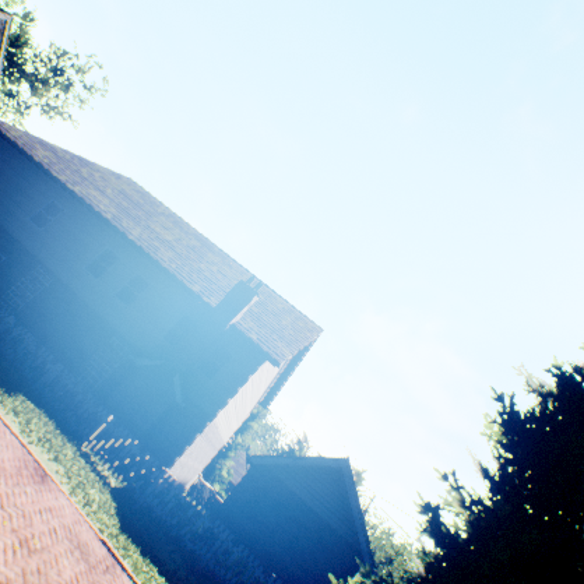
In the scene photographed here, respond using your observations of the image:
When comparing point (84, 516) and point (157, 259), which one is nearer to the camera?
point (84, 516)

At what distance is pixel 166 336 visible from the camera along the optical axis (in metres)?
19.4

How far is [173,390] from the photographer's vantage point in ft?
57.2

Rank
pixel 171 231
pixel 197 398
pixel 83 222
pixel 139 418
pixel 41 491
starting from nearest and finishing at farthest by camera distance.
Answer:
pixel 41 491
pixel 139 418
pixel 197 398
pixel 83 222
pixel 171 231

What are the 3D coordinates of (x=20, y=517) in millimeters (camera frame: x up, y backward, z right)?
(-3731, -7012, -4512)

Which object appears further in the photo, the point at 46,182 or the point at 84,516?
the point at 46,182

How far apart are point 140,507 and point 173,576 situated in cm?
278

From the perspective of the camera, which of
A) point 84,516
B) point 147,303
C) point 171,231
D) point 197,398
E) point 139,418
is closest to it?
point 84,516

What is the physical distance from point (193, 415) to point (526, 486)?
37.8ft

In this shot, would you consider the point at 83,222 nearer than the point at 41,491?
No

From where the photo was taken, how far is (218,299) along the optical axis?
2040 centimetres

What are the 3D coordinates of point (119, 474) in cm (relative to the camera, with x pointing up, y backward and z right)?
(-585, -1385, -558)

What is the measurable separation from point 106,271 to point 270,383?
37.8 feet

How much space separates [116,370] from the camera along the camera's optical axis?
18089mm

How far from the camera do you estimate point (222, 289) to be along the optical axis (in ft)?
71.0

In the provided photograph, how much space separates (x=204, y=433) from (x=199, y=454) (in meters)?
3.38

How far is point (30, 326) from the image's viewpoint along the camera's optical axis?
727 inches

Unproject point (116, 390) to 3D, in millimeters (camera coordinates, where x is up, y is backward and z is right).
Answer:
(-3925, -17202, -7033)

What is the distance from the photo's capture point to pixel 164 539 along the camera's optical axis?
13234 mm

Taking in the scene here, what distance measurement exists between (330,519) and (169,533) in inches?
239

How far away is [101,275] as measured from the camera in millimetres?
20113

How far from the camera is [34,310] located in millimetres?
18763

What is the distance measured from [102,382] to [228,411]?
5519 mm
